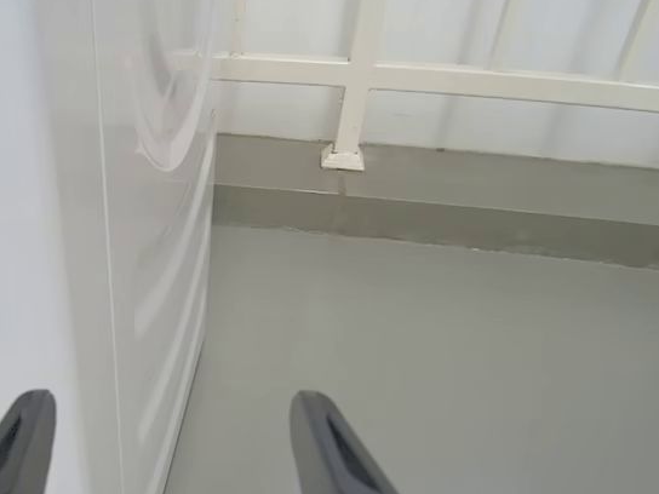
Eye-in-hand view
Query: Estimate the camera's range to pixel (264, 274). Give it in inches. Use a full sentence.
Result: Looking through the camera, pixel (264, 274) is about 37.0 in away.
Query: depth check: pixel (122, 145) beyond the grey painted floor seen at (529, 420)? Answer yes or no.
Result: no
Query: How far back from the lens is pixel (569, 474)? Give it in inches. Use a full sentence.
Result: From the viewpoint of this photo, pixel (569, 474) is 26.5 in away.
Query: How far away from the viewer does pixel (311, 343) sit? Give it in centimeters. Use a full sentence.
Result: Looking through the camera, pixel (311, 343) is about 80.0 cm away.
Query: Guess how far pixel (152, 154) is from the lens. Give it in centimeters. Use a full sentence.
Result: Looking through the camera, pixel (152, 154) is about 33.4 cm away.
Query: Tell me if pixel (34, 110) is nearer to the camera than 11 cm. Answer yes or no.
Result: no
